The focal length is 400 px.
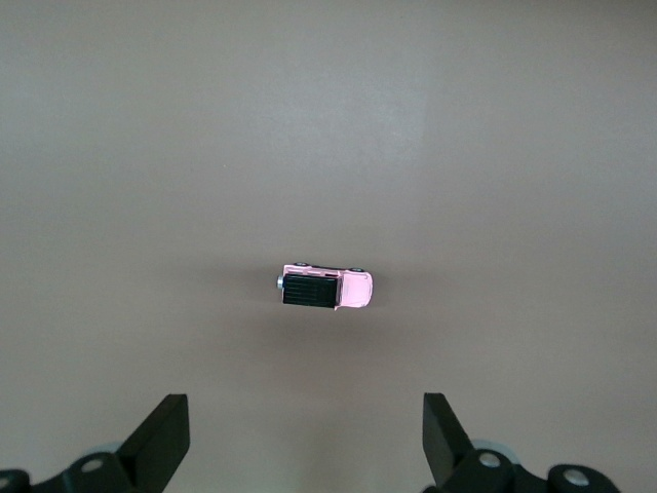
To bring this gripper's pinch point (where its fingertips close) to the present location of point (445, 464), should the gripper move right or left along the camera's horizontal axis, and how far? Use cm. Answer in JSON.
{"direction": "right", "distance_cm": 4.6}

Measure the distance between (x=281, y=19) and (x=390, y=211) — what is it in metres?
0.29

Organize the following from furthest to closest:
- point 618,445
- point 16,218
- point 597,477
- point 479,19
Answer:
1. point 618,445
2. point 16,218
3. point 479,19
4. point 597,477

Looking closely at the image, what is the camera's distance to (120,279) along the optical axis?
581 millimetres

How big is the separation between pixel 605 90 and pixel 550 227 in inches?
7.61

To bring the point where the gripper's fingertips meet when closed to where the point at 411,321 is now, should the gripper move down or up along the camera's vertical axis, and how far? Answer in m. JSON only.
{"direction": "down", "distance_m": 0.042}

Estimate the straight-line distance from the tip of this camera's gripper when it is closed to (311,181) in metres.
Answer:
0.42

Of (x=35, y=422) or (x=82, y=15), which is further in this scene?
(x=35, y=422)

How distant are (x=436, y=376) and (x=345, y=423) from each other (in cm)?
15.9

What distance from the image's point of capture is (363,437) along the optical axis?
2.026 ft

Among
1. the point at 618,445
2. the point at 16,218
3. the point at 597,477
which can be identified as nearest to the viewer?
the point at 597,477

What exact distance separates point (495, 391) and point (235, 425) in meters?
0.40

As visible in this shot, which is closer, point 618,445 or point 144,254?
point 144,254

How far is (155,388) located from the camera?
60.7cm

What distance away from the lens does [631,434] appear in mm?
613

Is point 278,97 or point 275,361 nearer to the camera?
point 278,97

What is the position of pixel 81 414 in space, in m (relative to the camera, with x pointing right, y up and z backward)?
(-0.391, -0.256, -0.616)

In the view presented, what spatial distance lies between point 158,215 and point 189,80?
190 millimetres

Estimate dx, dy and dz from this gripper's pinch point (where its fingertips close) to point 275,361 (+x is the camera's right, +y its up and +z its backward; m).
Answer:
(-0.074, -0.104, -0.435)

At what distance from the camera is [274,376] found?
0.60 meters

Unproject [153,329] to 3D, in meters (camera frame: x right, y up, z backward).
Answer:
(-0.267, -0.117, -0.592)

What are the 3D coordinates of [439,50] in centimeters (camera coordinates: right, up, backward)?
(14.4, 26.6, -52.5)

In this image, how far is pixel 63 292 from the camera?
0.58m

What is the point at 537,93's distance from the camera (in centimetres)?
53.2

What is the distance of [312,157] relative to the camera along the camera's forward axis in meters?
0.55

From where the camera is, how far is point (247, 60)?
20.84 inches

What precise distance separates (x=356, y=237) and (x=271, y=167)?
0.15 metres
